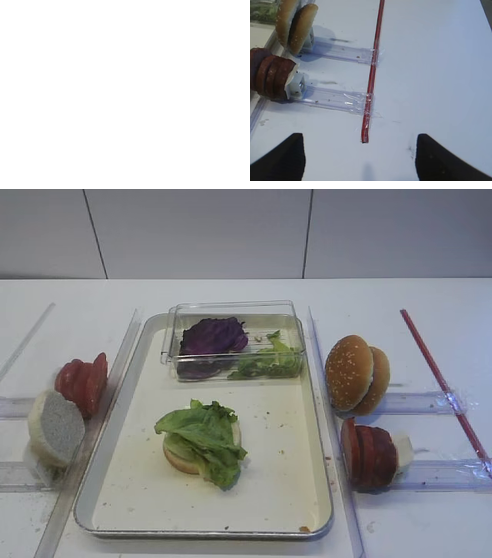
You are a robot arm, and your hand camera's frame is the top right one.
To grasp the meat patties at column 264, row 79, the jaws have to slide left.
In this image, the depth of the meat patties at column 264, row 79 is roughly 11.0 in.
